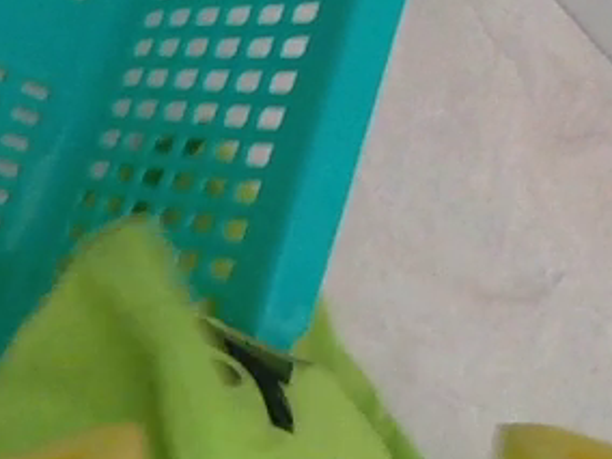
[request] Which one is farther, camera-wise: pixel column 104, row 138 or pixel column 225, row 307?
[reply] Pixel column 104, row 138
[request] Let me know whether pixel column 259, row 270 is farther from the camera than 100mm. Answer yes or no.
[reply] Yes
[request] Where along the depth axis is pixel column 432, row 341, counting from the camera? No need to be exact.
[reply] Approx. 382mm
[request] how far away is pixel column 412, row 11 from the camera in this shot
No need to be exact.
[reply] Approx. 364mm
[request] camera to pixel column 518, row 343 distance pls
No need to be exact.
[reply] Approx. 414mm
